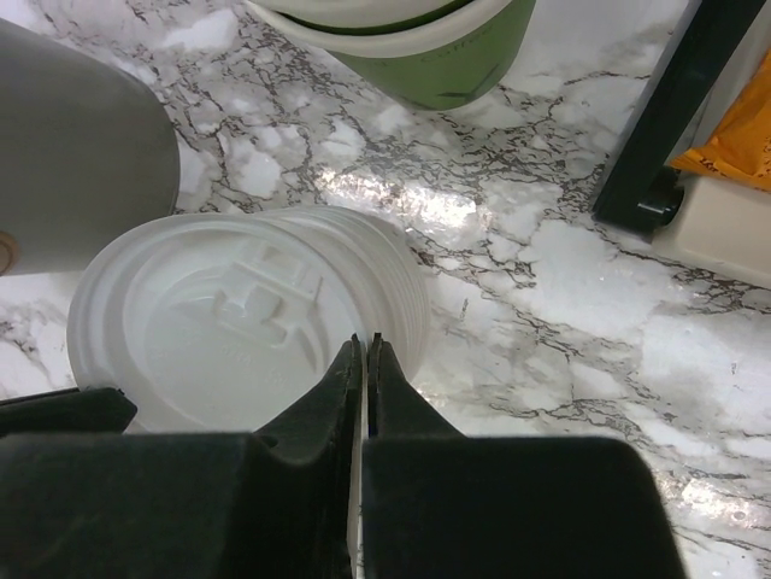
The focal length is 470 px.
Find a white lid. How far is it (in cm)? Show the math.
Pixel: (212, 316)
Endpoints: (69, 323), (360, 323)
Span in the image = 360 − 69 = 291 px
Actual span ≈ 9.2 cm
Distance = focal length × actual span / span in the image = 470 × 9.2 / 291 = 14.9 cm
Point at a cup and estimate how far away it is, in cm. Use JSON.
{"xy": [440, 65], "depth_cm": 12.6}
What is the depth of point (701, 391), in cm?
19.1
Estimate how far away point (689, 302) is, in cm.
18.9
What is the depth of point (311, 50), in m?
0.214
